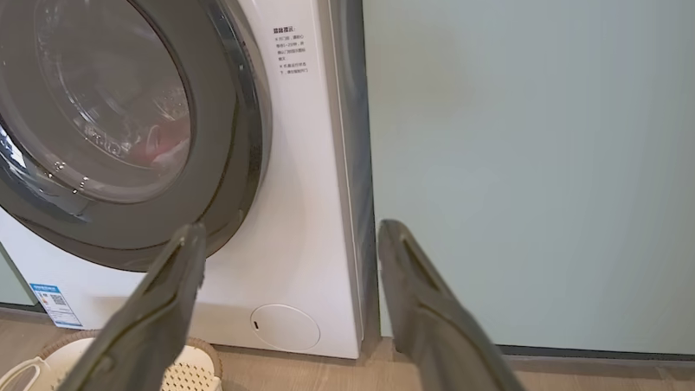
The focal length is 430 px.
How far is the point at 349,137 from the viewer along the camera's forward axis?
0.486 metres

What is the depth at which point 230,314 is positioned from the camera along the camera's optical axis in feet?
2.177

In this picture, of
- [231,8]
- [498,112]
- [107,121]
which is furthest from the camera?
[107,121]

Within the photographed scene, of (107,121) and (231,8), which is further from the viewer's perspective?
(107,121)

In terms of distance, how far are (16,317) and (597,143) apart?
44.37 inches

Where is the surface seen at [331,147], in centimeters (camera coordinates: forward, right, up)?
(47.4, -1.9, 5.3)

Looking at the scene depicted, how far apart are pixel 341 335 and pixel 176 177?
1.110 ft

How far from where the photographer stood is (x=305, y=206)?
1.723 ft

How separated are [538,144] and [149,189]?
18.64 inches

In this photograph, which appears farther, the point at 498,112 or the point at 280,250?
the point at 280,250

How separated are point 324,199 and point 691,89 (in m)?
0.371

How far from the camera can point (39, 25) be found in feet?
1.459

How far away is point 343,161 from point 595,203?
274 millimetres

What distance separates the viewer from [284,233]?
555 mm

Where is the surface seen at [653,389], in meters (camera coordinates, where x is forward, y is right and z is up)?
(0.661, 0.427, -0.272)

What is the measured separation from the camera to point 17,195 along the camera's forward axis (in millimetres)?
548

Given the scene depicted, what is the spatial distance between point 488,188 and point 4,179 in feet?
2.106

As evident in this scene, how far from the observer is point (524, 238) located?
1.732 feet

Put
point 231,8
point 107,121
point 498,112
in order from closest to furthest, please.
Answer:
point 231,8
point 498,112
point 107,121

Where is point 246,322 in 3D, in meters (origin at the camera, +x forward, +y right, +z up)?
(0.669, -0.161, -0.201)

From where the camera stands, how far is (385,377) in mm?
691

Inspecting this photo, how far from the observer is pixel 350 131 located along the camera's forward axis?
484mm

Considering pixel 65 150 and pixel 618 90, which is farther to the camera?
pixel 65 150
